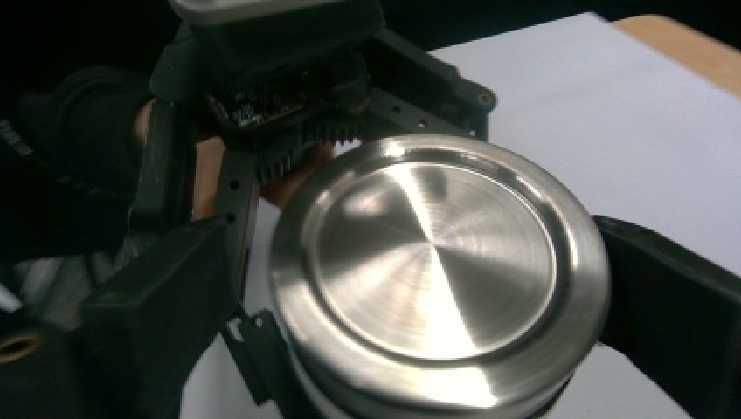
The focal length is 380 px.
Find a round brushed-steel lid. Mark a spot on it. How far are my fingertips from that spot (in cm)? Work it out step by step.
Where the fingertips would meet: at (399, 231), depth ≈ 11.2 cm
Round brushed-steel lid: at (439, 264), depth ≈ 7.4 cm
Forward = object depth - fingertip depth = 7.4 - 11.2 = -3.8 cm
Right of the fingertips ≈ 0.5 cm
Down from the fingertips ≈ 0.4 cm
Total distance = √(forward² + right² + down²) = √((-3.8)² + 0.5² + 0.4²) = 3.9 cm
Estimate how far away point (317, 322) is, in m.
0.074
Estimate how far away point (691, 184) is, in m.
0.290
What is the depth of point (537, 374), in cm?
6.1
